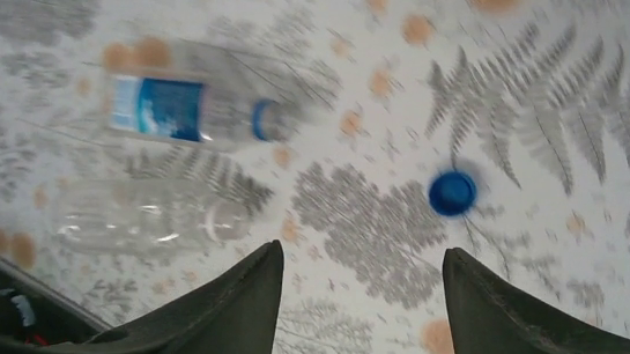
the bottle located at (123,216) distance from fingertips ... 0.356 m
fingers to the blue cap located at (453,190) forward along the tool axis ... 0.113 m
side offset from the fingertips to the blue cap located at (453,190) ... 0.058 m right
